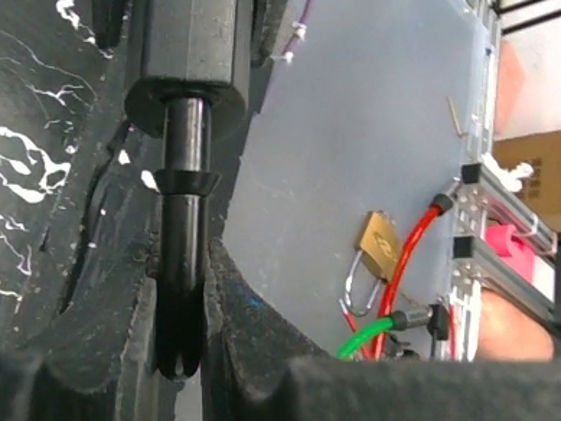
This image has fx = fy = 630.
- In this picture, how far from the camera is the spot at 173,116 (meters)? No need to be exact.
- In camera coordinates, the spot at 173,116 has a depth of 0.11 m.
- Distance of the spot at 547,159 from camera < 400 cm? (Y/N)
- Y.
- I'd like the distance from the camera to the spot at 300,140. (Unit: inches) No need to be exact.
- The spot at 300,140 is at a depth of 25 in.
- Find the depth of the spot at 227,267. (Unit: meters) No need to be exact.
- The camera is separated from the spot at 227,267 by 0.12 m.
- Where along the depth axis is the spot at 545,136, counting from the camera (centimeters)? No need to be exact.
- The estimated depth of the spot at 545,136 from the camera is 241 cm.
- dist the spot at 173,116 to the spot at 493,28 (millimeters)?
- The distance from the spot at 173,116 to the spot at 493,28 is 1041 mm.
